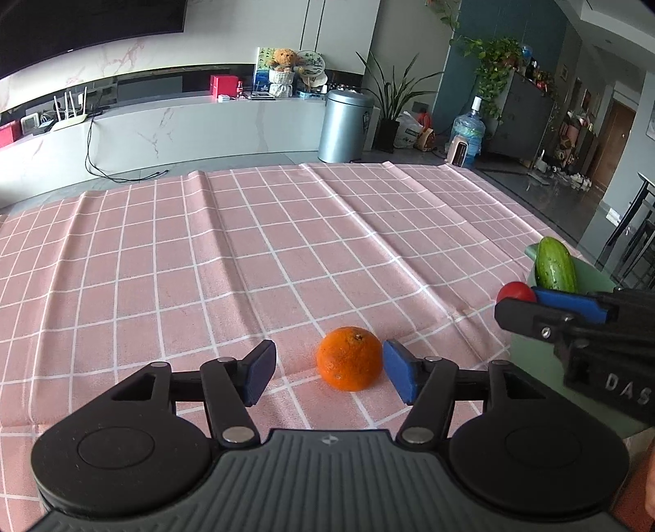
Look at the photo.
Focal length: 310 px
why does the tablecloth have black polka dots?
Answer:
It doesn't, the cloth is pink with a grid of white lines.
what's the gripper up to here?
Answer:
It looks like it's picking up or placing the orange on the table.
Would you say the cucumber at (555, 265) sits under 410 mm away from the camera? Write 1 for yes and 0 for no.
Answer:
1
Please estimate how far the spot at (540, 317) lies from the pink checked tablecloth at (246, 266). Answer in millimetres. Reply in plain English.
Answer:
That's roughly 237 mm.
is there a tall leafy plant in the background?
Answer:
Yes, a spiky-leaved plant stands in a dark pot near the metal bin.
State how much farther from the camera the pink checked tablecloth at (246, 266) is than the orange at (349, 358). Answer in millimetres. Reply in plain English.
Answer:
My estimate is 93 mm.
